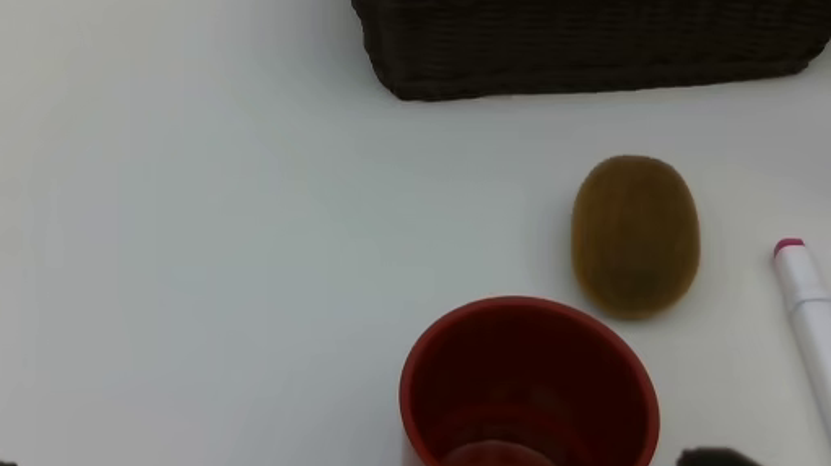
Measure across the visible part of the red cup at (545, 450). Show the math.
Real span ≈ 7.8 cm
Endpoints: (405, 450), (654, 450)
Span in the image = 654 - 405 = 249 px
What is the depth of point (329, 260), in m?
0.484
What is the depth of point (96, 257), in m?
0.489
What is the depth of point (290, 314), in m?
0.463
